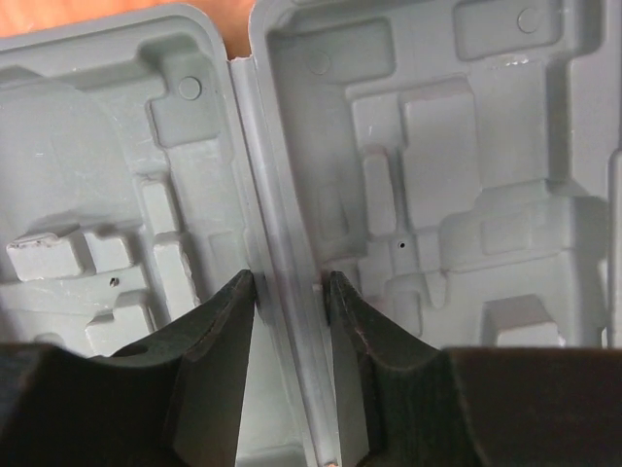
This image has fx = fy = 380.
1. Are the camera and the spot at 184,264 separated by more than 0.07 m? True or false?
True
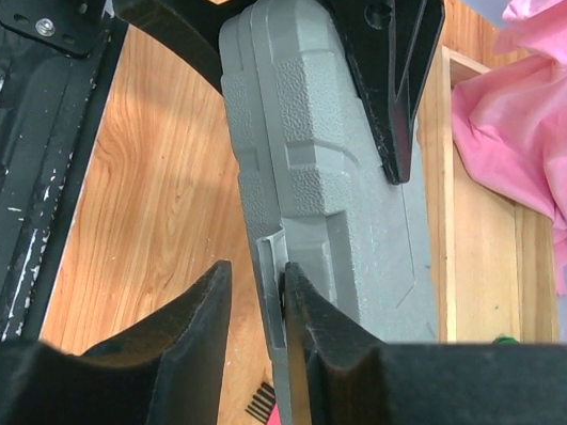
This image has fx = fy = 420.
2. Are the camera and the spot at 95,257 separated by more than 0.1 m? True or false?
True
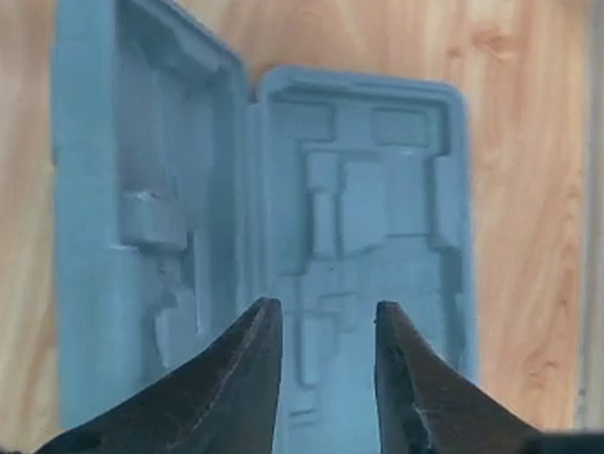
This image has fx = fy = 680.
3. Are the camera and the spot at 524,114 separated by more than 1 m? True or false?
False
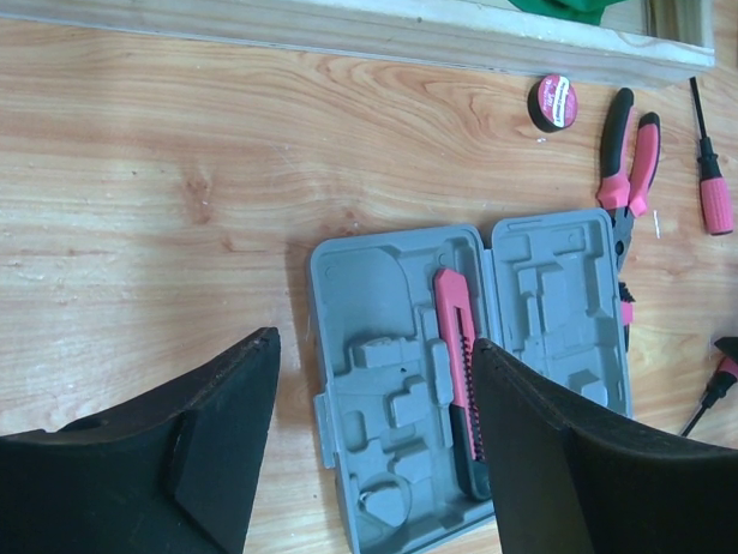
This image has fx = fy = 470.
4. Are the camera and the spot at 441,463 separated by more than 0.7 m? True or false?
False
